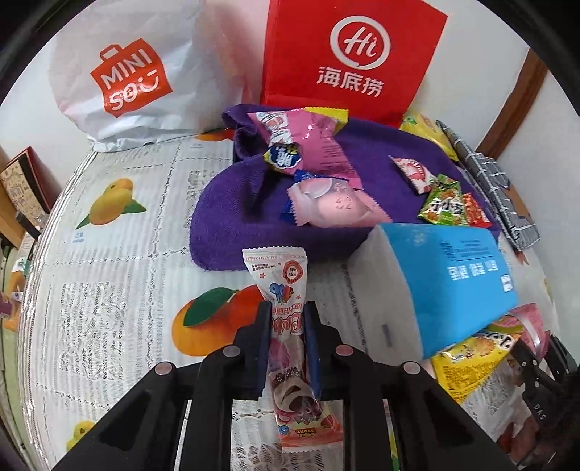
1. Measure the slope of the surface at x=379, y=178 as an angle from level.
About 2 degrees.
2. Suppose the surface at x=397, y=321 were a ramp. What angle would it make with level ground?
About 89 degrees.
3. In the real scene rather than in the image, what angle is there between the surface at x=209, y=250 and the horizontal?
About 63 degrees.
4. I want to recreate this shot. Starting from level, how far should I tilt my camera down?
About 53 degrees.
